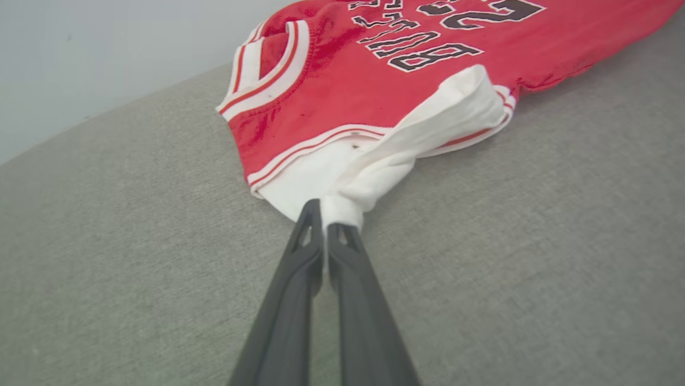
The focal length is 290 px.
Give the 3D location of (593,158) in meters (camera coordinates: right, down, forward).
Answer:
(0.146, -0.020, 0.163)

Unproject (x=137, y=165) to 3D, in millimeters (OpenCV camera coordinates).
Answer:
(-166, -23, 230)

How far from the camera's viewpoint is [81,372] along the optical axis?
141 mm

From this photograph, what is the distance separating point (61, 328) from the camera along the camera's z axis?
157 millimetres

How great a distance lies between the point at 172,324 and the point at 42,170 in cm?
25.1

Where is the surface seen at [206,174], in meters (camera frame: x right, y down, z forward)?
(-0.097, -0.014, 0.206)

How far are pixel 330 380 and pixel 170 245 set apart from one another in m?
0.122

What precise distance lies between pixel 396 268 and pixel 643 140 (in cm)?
16.9

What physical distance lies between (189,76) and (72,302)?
1.311 feet

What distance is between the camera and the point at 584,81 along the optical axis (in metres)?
0.197

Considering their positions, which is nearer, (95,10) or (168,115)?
(168,115)

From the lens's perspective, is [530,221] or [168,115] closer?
[530,221]

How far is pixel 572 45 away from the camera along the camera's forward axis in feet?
0.710

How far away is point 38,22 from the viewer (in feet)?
1.124

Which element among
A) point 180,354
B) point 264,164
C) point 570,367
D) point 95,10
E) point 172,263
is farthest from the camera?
point 95,10

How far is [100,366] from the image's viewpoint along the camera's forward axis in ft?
0.463

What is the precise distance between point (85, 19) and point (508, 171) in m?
0.530

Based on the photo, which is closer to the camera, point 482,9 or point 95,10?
point 482,9

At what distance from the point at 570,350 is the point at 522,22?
0.872ft

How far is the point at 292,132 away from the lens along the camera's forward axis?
20.9 centimetres

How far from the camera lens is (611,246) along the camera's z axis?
0.451ft

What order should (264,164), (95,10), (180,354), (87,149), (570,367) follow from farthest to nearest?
(95,10), (87,149), (264,164), (180,354), (570,367)

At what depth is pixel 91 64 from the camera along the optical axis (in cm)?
40.0
